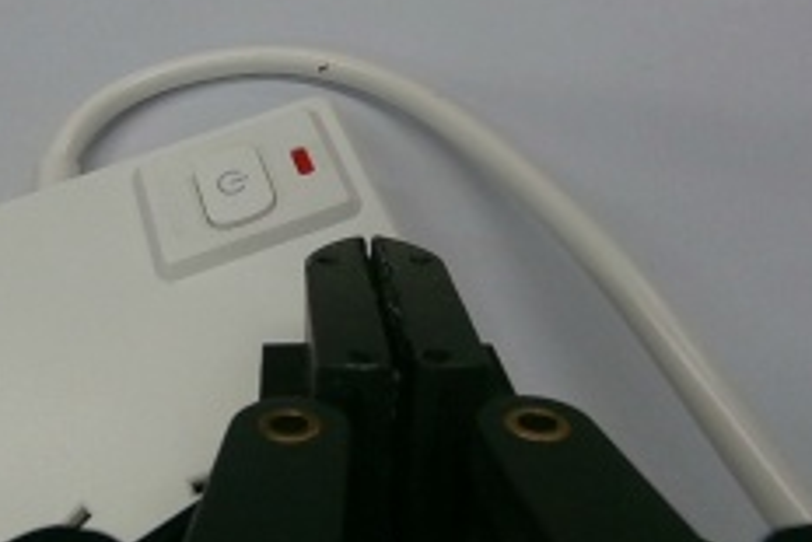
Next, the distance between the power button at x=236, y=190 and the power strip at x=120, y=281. 1.0in
